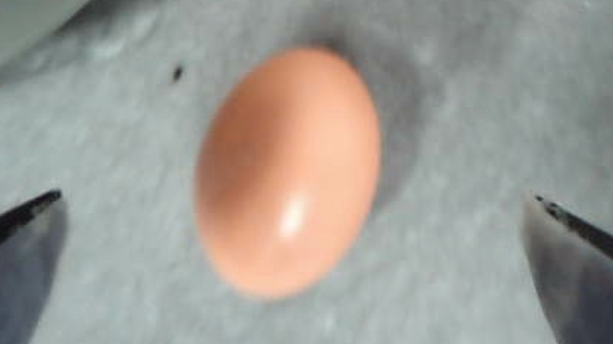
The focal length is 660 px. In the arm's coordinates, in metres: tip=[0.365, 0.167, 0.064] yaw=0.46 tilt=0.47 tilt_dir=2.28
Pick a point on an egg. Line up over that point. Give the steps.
Egg: at (290, 171)
Spot straight below the gripper: (314, 204)
Gap right in the image ≈ -0.005 m
Gap up in the image ≈ 0.007 m
Image right, in the arm's axes = (cos(yaw), sin(yaw)) = (cos(0.46), sin(0.46)) = (0.896, 0.444)
Image up, in the arm's axes = (-sin(yaw), cos(yaw)) = (-0.444, 0.896)
Move = gap right × image right + gap up × image up = -0.005 × (0.896, 0.444) + 0.007 × (-0.444, 0.896) = (-0.008, 0.004) m
Goal = tip + move = (0.365, 0.167) + (-0.008, 0.004) = (0.357, 0.171) m
Length of the move = √((-0.008)² + 0.004²) = 0.009 m
Already lined up (within 0.02 m)? 0.009 < 0.02, so yes
